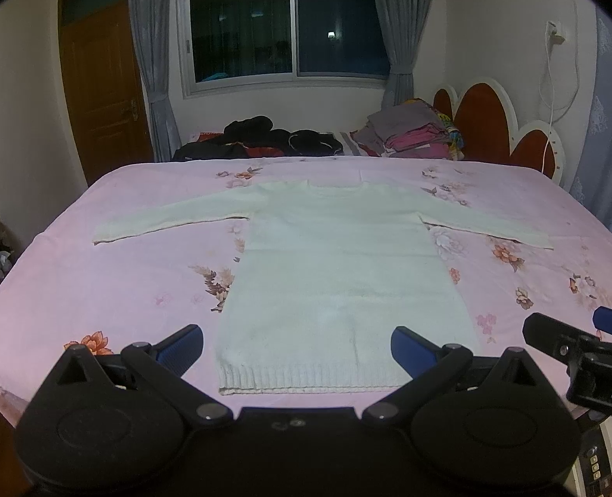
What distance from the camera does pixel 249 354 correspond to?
346 mm

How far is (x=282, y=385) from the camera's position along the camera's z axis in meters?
0.31

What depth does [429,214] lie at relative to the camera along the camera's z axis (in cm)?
64.6

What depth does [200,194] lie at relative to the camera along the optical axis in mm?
714

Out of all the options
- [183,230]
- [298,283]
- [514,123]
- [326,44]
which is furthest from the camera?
[326,44]

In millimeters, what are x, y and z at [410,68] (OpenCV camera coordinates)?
(841, -1447, 1887)

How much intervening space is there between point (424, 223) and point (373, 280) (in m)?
0.24

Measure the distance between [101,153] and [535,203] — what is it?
3085mm

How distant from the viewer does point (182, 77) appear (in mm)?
1876

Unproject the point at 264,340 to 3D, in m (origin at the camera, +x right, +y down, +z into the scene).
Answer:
(-0.055, 0.121, 0.365)

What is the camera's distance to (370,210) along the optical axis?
647mm

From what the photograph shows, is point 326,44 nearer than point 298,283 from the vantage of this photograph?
No

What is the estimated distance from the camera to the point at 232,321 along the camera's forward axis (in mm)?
389

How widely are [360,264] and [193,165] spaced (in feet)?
2.20

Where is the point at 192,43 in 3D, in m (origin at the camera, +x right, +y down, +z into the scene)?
(-0.889, -1.657, 1.757)

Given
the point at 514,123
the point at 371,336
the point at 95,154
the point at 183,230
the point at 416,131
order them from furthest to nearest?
the point at 95,154 > the point at 416,131 > the point at 514,123 > the point at 183,230 > the point at 371,336

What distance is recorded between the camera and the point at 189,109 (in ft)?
6.68

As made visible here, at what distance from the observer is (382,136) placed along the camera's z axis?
178.1 cm

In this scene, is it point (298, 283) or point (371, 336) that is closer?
point (371, 336)

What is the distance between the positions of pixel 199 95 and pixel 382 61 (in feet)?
4.93

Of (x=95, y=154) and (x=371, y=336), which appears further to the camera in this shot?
(x=95, y=154)

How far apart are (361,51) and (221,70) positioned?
113.6 cm

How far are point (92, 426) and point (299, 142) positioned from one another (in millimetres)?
1689
